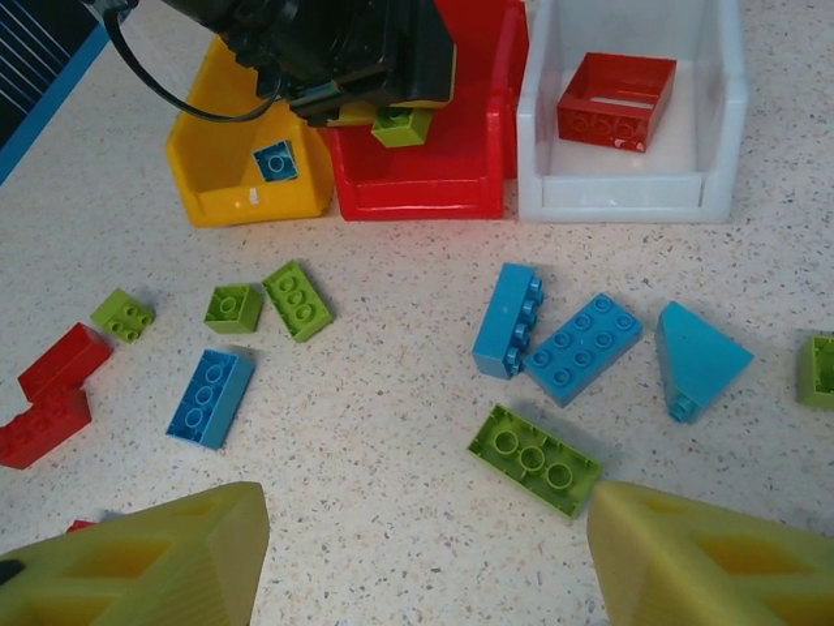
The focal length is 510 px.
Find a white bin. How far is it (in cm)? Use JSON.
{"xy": [626, 196], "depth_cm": 30.8}
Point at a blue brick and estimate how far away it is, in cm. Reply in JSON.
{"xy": [275, 158], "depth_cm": 43.6}
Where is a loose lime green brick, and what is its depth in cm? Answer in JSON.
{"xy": [534, 459], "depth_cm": 27.1}
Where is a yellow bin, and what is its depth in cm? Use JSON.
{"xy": [222, 170], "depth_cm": 44.6}
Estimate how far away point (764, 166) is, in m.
0.329
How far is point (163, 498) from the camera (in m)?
0.342
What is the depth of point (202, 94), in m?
0.428
